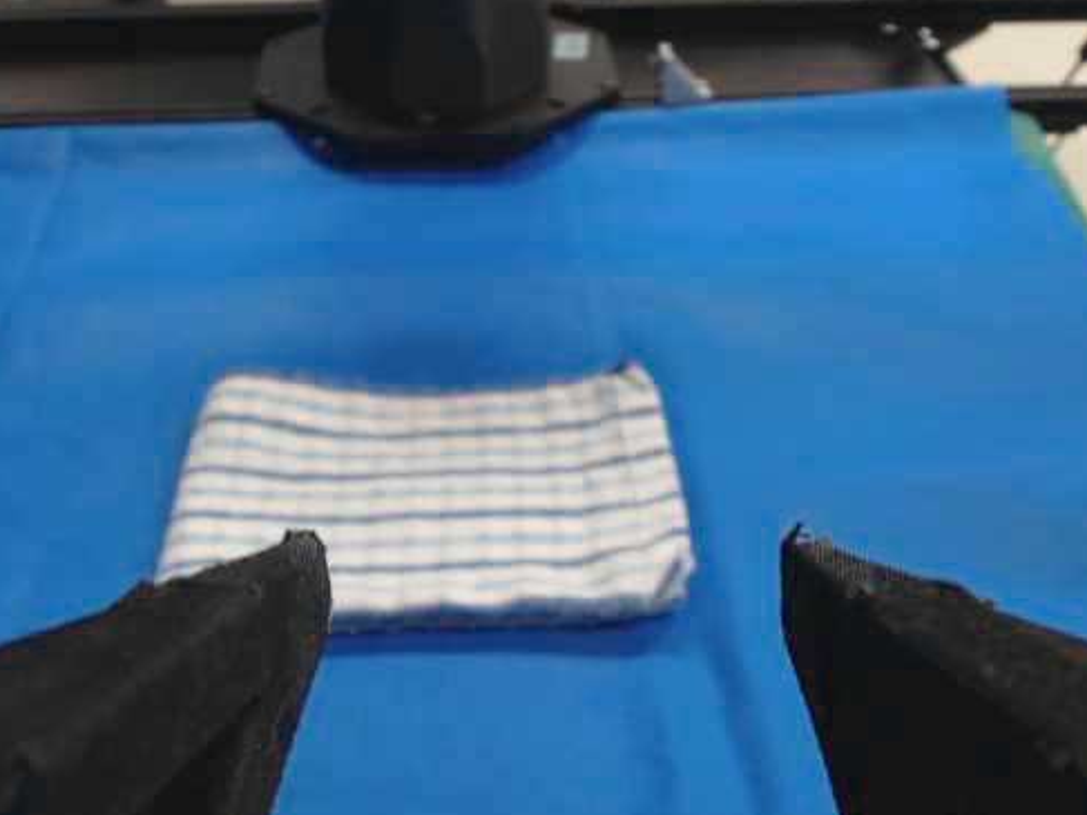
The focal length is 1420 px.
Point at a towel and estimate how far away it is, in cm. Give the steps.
Pixel: (465, 505)
Edges: (175, 504), (682, 493)
Size in the image = sqrt((682 - 175)^2 + (504 - 493)^2) = 507 px
Real size ≈ 18.4 cm
Distance from the camera = focal length * real size / size in the image = 1420 * 18.4 / 507 = 51.5 cm
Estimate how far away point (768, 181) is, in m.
0.73
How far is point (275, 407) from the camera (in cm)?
56.1
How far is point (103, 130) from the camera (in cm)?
76.9
